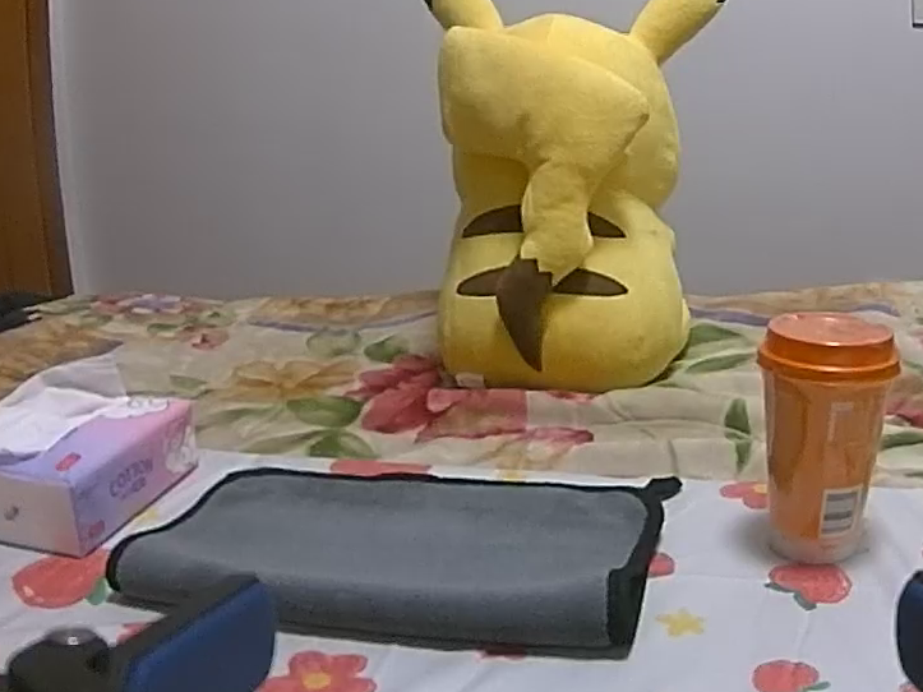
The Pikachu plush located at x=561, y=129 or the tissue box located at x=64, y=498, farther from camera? the Pikachu plush
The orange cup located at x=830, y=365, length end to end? 5.7 inches
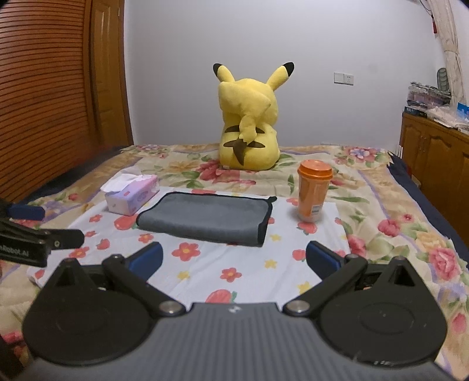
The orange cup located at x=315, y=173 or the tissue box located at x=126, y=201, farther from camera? the tissue box
